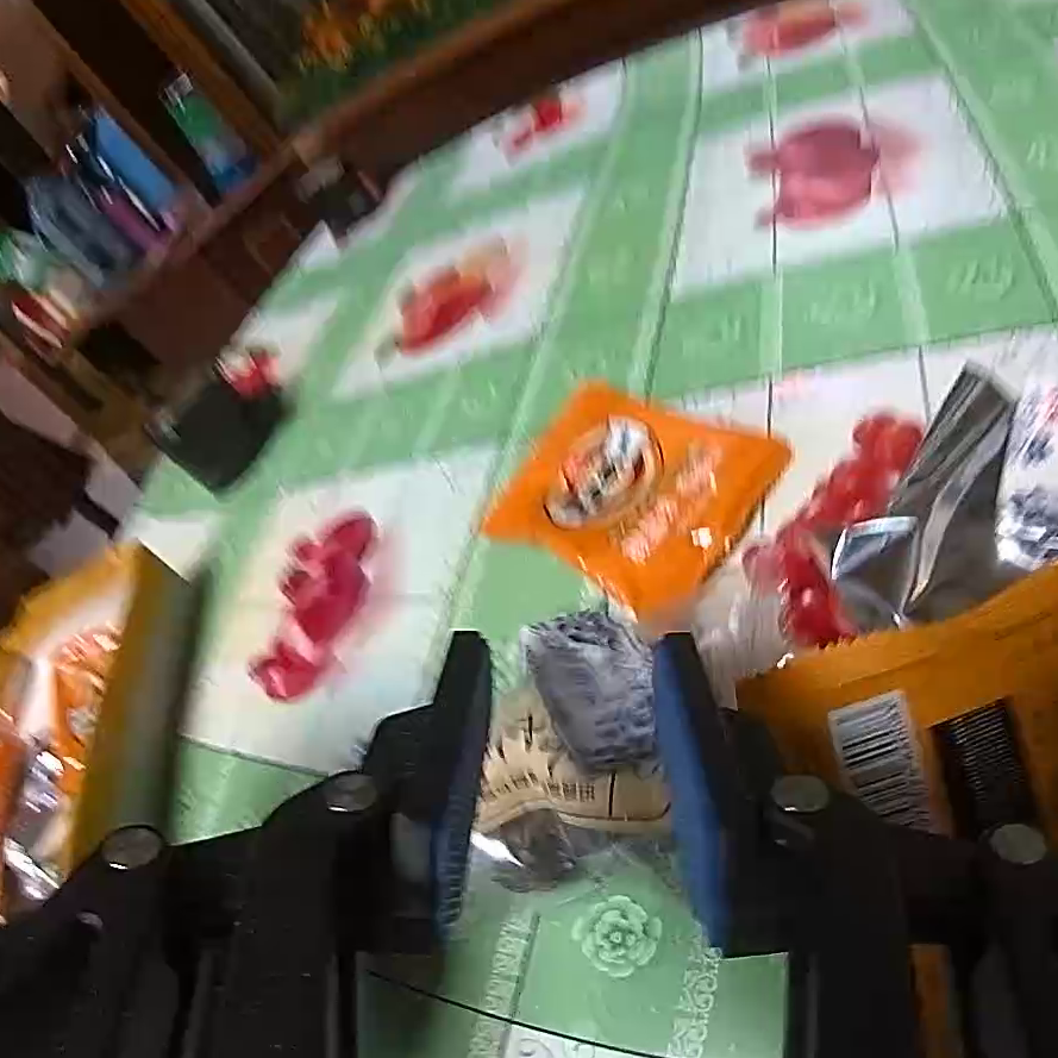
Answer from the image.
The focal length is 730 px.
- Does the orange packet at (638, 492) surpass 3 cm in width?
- yes
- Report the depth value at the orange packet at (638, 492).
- 216 mm
